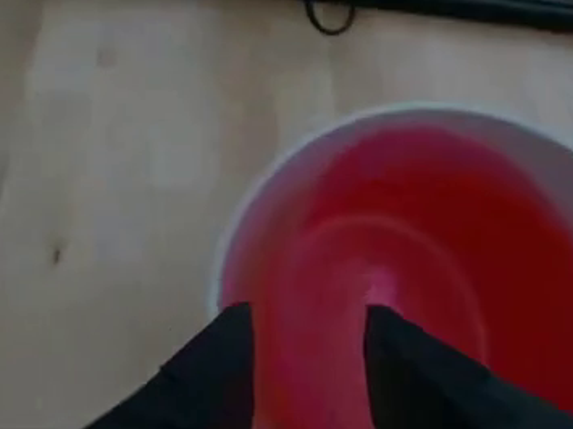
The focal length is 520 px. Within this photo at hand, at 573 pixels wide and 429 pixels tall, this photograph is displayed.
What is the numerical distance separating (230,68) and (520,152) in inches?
10.07

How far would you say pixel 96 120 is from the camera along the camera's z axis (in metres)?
0.349

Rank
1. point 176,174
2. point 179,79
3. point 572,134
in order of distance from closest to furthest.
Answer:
point 176,174 < point 179,79 < point 572,134

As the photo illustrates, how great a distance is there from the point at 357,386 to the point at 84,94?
274 millimetres

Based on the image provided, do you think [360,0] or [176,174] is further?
[360,0]

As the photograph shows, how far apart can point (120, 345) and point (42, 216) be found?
0.094 metres

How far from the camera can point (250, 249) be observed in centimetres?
17.4

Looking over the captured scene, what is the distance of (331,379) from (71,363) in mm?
152

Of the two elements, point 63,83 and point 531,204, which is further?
point 63,83

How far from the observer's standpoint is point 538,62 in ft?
1.545

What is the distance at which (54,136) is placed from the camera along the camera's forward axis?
0.336m

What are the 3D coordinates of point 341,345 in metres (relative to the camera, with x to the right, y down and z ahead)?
(0.020, 0.050, 0.199)

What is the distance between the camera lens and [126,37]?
391mm

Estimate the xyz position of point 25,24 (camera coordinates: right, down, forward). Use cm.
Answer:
(-19.2, -13.9, 37.8)

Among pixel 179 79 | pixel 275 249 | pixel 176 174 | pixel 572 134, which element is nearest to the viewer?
pixel 275 249

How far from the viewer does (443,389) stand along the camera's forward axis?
2.71 inches

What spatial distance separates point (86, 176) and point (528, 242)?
0.828 feet

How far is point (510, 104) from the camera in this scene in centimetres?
43.8

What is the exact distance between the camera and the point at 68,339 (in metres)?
0.274

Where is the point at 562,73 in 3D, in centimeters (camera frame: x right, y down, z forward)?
(23.6, -12.1, 47.0)

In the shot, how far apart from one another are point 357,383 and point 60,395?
0.524 feet

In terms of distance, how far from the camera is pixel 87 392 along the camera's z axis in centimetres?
26.3

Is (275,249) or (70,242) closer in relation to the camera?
(275,249)
